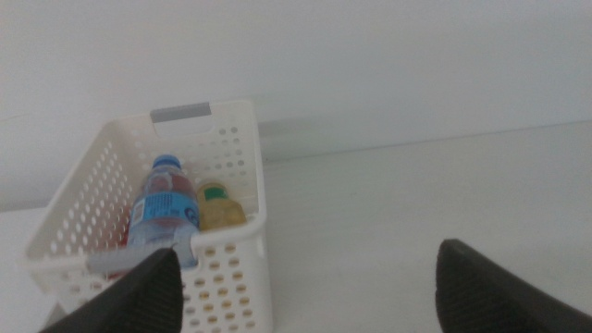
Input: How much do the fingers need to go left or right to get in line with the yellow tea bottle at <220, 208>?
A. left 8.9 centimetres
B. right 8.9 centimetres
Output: A
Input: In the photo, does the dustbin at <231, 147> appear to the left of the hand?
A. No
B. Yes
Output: B
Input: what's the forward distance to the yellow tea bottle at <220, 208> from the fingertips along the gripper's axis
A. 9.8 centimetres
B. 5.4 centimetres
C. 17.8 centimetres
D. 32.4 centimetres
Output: D
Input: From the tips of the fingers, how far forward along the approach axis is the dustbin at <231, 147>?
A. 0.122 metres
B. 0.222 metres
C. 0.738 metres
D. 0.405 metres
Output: D
